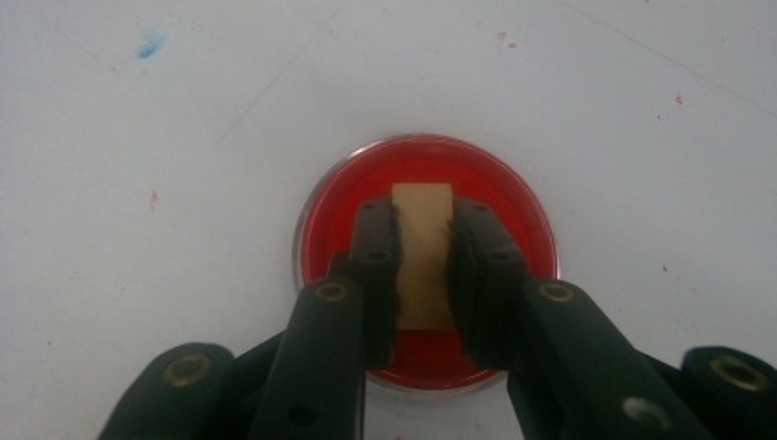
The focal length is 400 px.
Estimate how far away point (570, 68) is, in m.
0.160
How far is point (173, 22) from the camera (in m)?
0.151
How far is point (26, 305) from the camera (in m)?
0.118
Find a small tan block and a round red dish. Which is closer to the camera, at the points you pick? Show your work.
Small tan block: at (422, 252), depth ≈ 9.4 cm
Round red dish: at (523, 228), depth ≈ 12.1 cm
Compare the depths: 9.4 < 12.1
Answer: small tan block
